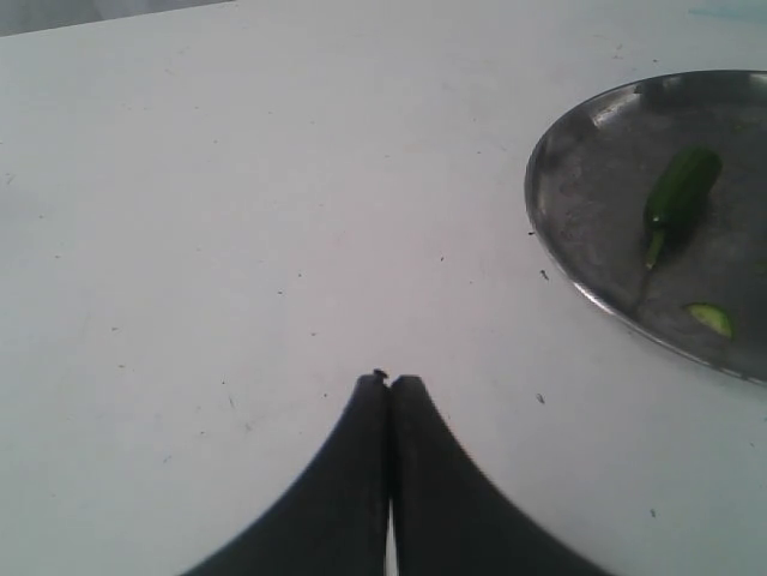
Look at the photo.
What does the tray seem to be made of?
It seems to be made of metal.

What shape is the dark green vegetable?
It is long and rounded, with a thin stem at one end.

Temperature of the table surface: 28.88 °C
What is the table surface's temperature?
The table surface is at 28.88 °C.

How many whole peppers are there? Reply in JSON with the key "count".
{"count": 1}

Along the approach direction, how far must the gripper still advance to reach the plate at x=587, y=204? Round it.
about 9 inches

